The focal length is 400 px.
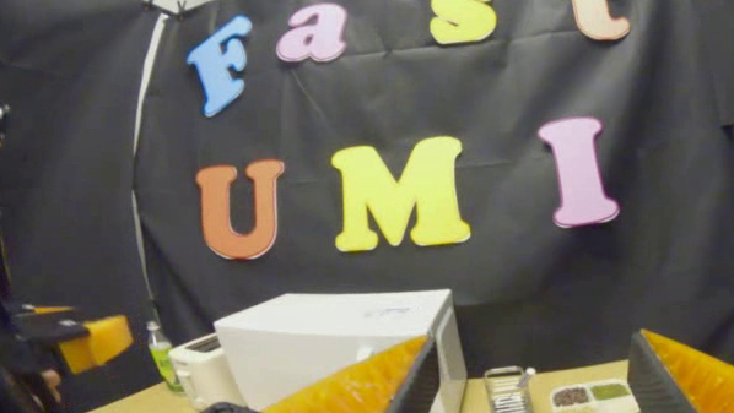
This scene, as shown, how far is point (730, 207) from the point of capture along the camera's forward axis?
717 millimetres

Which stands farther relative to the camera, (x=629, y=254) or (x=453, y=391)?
(x=629, y=254)

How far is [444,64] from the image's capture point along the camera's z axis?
1.01 m

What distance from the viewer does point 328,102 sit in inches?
43.49

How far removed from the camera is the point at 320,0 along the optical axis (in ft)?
3.71

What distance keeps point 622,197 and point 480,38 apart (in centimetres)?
64.2

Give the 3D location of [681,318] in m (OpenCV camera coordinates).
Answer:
(0.803, 0.371, 0.769)

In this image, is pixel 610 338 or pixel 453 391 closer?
pixel 453 391

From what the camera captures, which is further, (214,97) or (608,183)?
(214,97)

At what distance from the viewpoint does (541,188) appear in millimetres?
908

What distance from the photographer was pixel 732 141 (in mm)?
715

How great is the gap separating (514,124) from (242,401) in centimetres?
99.9

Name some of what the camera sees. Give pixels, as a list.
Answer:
- wire basket [509,396]

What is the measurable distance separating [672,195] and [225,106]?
1354 mm

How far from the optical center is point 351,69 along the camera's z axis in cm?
108.9

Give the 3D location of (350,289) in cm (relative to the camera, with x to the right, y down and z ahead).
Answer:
(-5.4, 24.9, 104.3)

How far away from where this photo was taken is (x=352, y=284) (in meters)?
1.04

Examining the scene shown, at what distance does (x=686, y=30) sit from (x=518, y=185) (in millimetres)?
768
